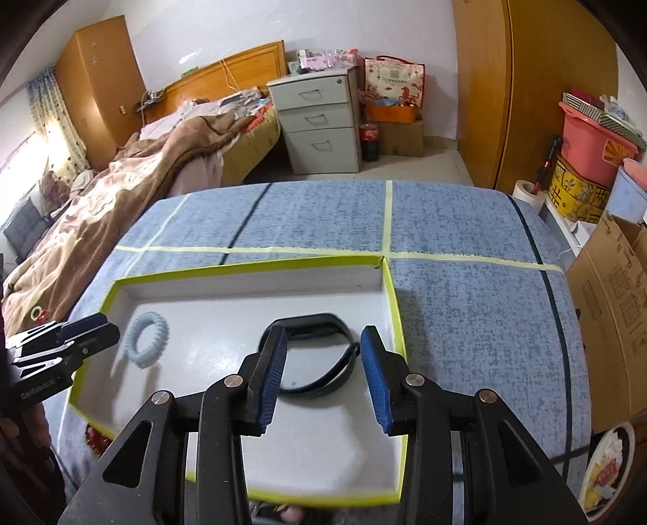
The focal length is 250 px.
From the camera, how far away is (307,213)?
0.839 ft

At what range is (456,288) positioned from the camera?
17.2 centimetres

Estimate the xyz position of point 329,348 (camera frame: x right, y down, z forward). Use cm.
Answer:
(0.5, 5.1, 16.0)

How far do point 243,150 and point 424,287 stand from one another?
101.3 centimetres

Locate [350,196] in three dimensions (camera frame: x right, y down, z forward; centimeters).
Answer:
(3.1, -8.2, 26.3)

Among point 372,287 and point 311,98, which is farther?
point 311,98

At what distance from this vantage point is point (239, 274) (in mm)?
185

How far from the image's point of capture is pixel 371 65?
3.278 ft

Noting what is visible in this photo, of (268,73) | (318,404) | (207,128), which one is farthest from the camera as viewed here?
(268,73)

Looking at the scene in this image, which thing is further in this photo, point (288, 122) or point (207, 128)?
point (288, 122)

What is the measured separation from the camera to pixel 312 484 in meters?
0.103

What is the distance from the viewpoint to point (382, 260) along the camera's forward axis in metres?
0.164

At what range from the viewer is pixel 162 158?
63.7 cm

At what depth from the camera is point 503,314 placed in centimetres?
14.8

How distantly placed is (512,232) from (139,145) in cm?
202.4

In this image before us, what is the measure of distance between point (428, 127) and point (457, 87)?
35.7 centimetres

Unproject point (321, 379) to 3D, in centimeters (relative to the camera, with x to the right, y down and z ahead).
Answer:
(0.0, 6.1, 13.3)

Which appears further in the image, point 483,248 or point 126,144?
point 126,144

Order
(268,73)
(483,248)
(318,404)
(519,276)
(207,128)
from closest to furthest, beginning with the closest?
(318,404) → (519,276) → (483,248) → (207,128) → (268,73)

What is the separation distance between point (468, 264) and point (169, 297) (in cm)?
27.6

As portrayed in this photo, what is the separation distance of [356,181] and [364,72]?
1275mm

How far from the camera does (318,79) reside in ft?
2.911

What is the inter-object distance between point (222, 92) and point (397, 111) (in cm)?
118.6
